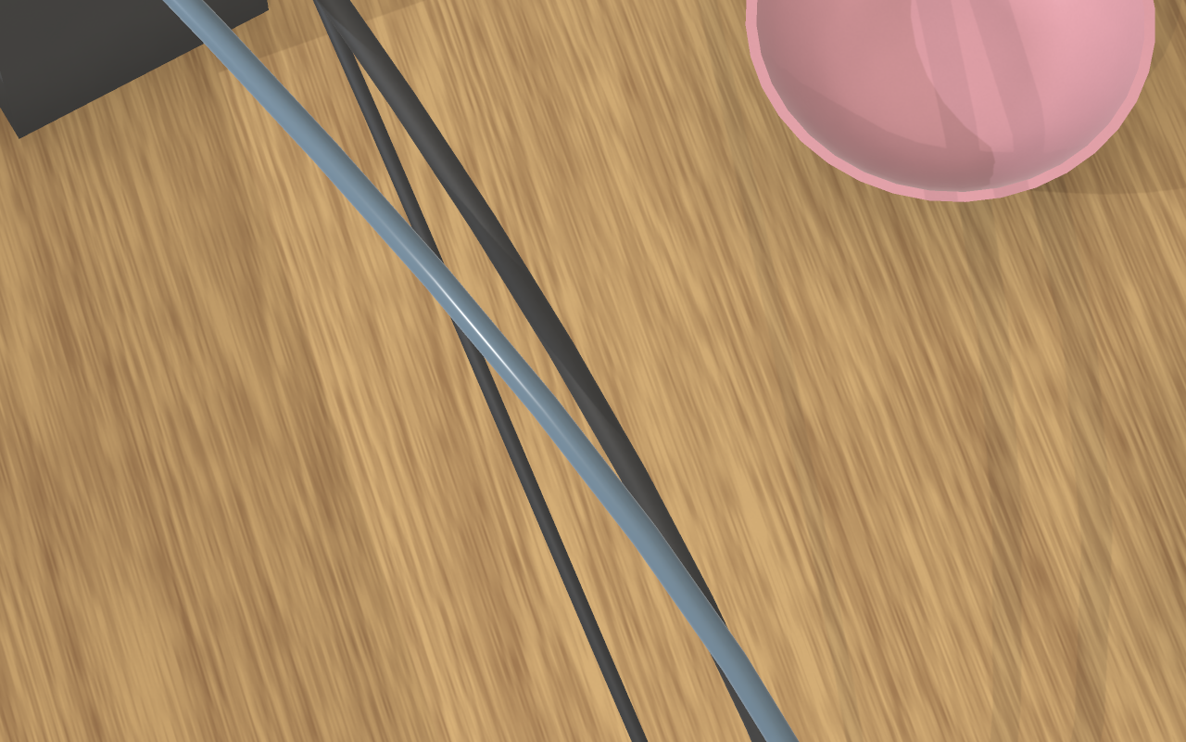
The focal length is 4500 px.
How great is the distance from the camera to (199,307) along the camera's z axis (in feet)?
4.06

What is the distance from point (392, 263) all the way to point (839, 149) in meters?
0.13

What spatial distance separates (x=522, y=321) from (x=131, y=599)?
0.13 meters

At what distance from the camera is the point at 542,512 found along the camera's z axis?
99.9 cm

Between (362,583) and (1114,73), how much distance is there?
0.25 metres

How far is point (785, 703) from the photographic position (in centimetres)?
119.1

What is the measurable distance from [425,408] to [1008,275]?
6.48 inches

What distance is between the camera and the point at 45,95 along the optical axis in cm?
124.5

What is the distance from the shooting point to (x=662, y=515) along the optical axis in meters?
0.94

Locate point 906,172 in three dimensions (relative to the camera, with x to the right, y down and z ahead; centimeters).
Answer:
(8.6, -5.5, 124.1)

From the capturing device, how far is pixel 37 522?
3.981 ft

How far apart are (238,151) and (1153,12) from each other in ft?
0.84

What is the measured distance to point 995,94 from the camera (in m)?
1.26

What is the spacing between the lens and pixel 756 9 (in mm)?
1240

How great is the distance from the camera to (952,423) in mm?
1223

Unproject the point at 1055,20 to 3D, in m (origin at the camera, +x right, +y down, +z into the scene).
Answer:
(0.130, -0.098, 1.265)

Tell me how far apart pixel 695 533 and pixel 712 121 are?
0.406 ft

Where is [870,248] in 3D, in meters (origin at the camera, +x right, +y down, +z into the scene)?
(0.077, -0.034, 1.244)
